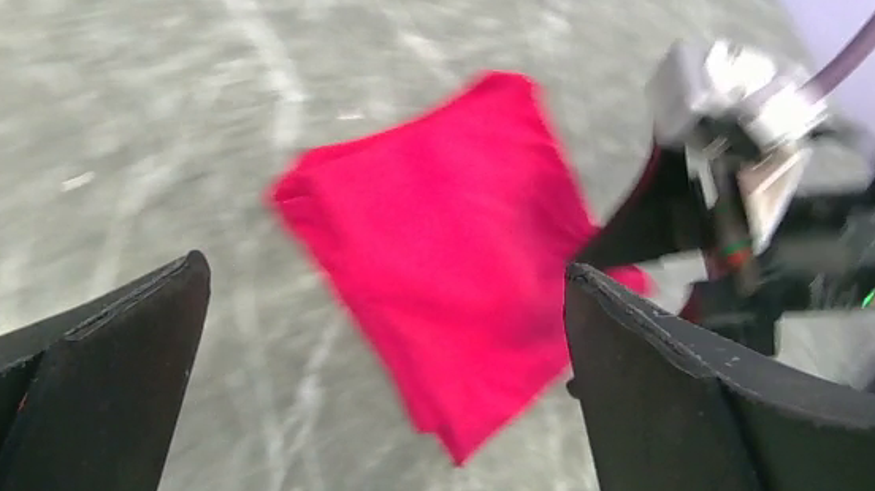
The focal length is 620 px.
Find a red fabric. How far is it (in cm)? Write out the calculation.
Position in the image: (444, 224)
Endpoints: (394, 128), (555, 377)
Span in the image = √((555 - 394)² + (377 - 128)²) = 297 px
Real span ≈ 20.8 cm
Distance from the camera = focal length · real span / span in the image = 620 · 20.8 / 297 = 43.4 cm
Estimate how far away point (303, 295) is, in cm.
38.7
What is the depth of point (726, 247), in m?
0.249
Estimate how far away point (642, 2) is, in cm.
62.2
